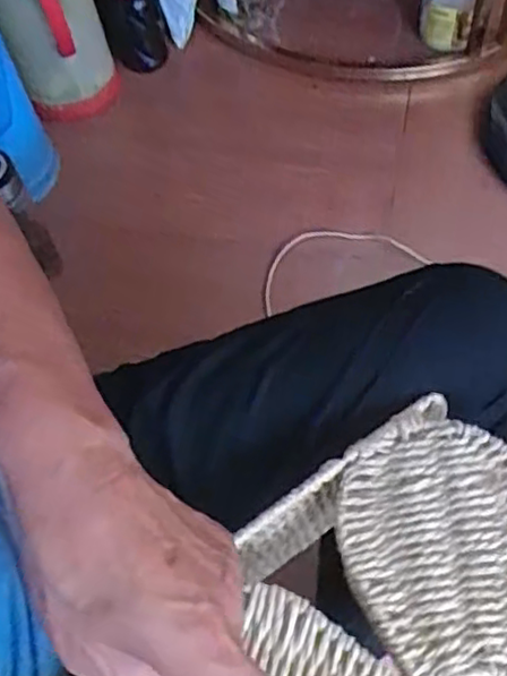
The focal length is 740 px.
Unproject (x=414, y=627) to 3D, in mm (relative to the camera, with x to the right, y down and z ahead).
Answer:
(84, 151, 371)

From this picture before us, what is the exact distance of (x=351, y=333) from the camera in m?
0.47

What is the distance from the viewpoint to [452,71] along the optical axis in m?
1.18

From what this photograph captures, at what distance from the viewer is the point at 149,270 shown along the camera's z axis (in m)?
1.19

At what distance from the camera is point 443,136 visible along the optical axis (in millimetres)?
1182

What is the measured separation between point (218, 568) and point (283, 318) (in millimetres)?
215

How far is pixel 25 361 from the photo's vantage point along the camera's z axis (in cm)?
33.8

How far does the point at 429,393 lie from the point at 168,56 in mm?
939

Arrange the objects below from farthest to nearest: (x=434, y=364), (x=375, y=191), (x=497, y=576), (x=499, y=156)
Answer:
(x=499, y=156) → (x=375, y=191) → (x=434, y=364) → (x=497, y=576)

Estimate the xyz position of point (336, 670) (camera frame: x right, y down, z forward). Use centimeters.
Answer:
(4.2, 16.9, 36.5)

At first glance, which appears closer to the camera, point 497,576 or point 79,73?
point 497,576

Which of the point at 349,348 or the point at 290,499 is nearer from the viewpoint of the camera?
the point at 290,499

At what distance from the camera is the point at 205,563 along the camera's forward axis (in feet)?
1.04

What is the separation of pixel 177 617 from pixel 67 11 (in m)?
0.94

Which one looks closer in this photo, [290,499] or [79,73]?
[290,499]

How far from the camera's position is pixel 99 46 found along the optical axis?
1142 millimetres

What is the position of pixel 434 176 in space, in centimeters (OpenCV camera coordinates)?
(26.8, -23.8, 108.5)

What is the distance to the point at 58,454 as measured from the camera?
0.32m

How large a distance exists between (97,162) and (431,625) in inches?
41.66

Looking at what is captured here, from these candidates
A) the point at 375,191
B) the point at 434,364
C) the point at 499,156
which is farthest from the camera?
the point at 499,156

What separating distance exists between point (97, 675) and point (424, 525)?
0.19 metres

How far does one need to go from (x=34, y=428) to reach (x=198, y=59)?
3.266 feet

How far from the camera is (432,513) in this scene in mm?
399
